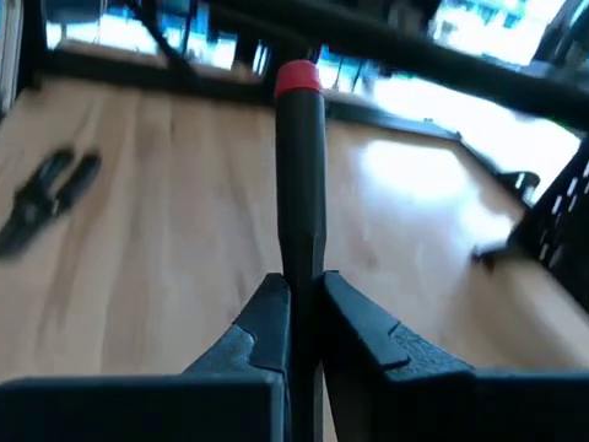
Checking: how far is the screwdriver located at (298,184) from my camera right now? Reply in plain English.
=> Depth: 10.0 centimetres.
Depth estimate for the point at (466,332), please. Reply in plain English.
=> 39.3 centimetres.
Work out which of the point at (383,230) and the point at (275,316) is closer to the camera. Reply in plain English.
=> The point at (275,316) is closest.
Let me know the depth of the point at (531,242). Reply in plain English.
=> The point at (531,242) sits about 49.7 centimetres away.
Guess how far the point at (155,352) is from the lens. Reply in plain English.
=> 27.7 centimetres, roughly.
